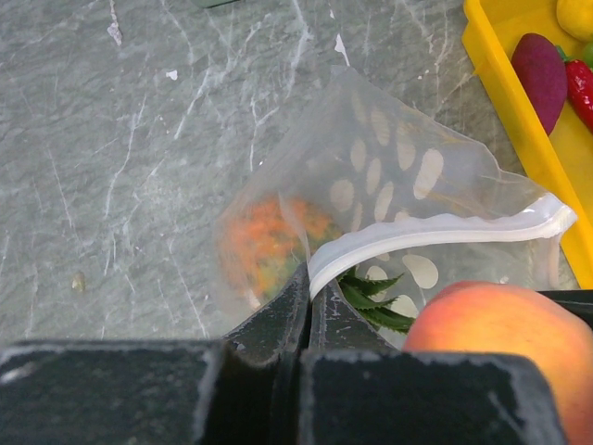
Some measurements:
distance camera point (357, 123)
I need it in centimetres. ~40.7 cm
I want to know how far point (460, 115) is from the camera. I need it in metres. ~0.407 m
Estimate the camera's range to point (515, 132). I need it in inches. ~14.9 in
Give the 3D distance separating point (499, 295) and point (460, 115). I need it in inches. ~12.6 in
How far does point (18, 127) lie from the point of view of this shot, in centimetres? ~42.9 cm
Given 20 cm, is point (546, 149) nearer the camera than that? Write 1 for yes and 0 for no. 0
